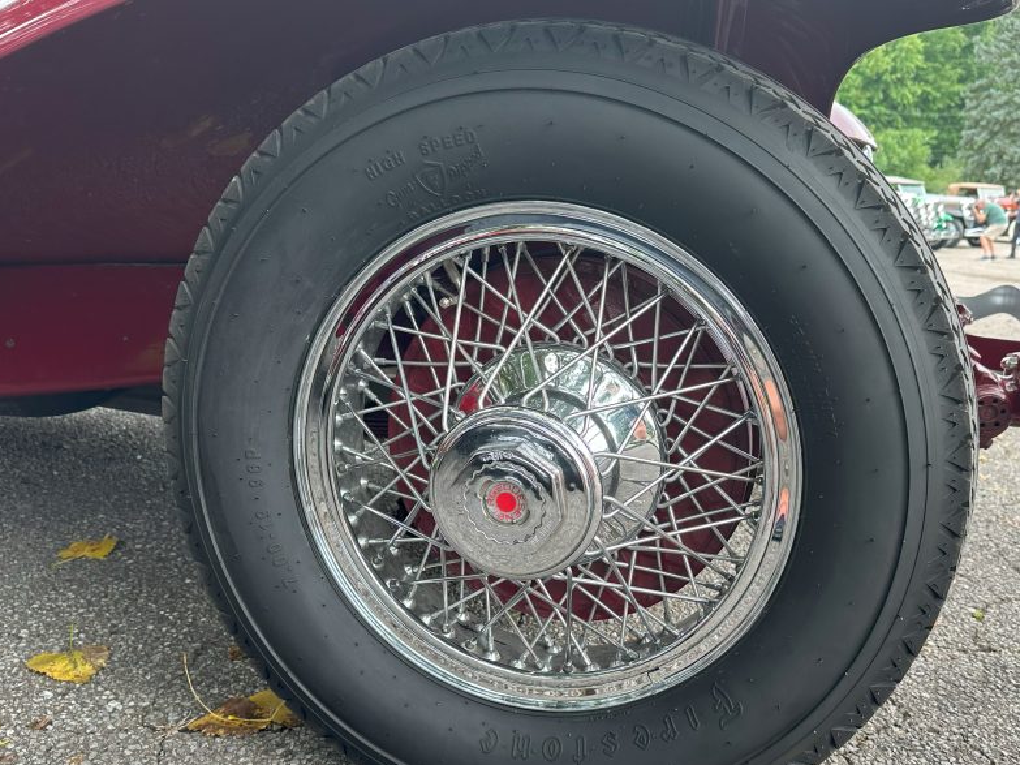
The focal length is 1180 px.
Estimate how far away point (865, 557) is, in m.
1.029
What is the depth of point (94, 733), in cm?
124.2
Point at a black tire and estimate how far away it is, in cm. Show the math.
Location: (764, 254)
Endpoints: (270, 134), (891, 682)
Apparent span = √((891 - 270)² + (682 - 134)²) = 828 px
Physical span ≈ 75.0 cm
Depth = focal length · physical span / apparent span = 1180 · 75.0 / 828 = 106.9 cm
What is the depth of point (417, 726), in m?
1.140
